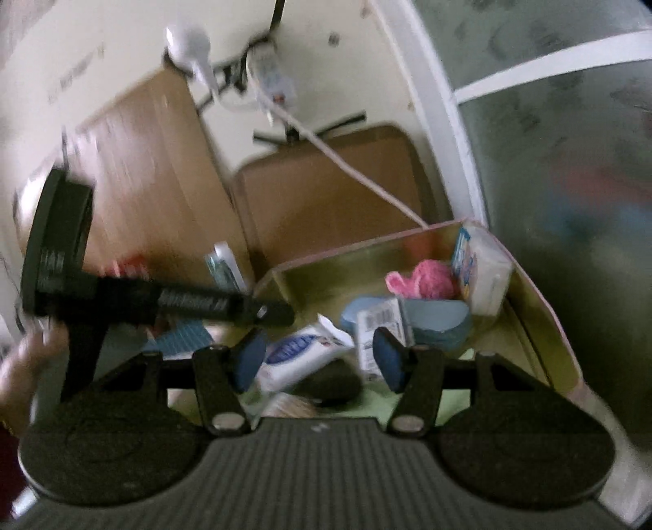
**Please give distance of the point at (364,209) from the point at (137,256). [centimetres] Answer in JSON.**
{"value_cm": 48.7}

**Of the point at (433,168) and the point at (432,19), which sits deeper in the scene? Answer in JSON.**
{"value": "point at (433,168)"}

**How much farther than the point at (492,102) is the point at (137,256) from the camera (centimetres)? Answer in JSON.**
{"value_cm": 22.4}

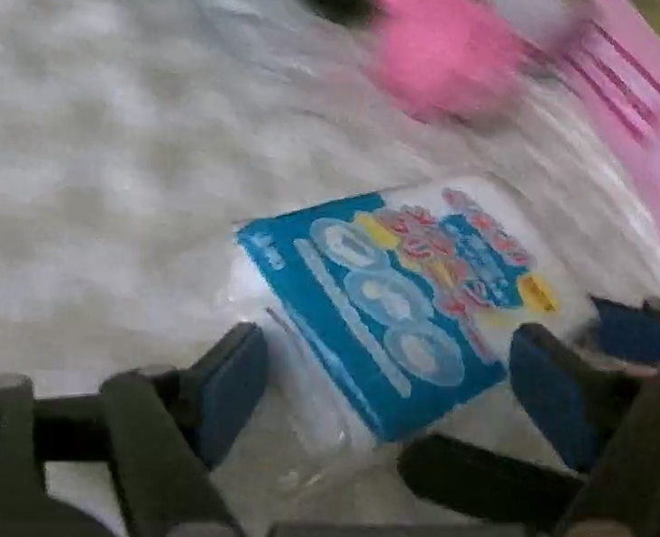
**Please give distance of the point at (191,350) from the point at (2,413). [centimetres] Answer in JSON.**
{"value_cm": 7.6}

**Of the point at (2,413) and the point at (20,193), which sits deeper in the scene? Answer in JSON.**
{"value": "point at (20,193)"}

**How much farther than the point at (144,487) is the point at (191,350) from the camera (centimetres)? Answer in JSON.**
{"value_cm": 8.7}

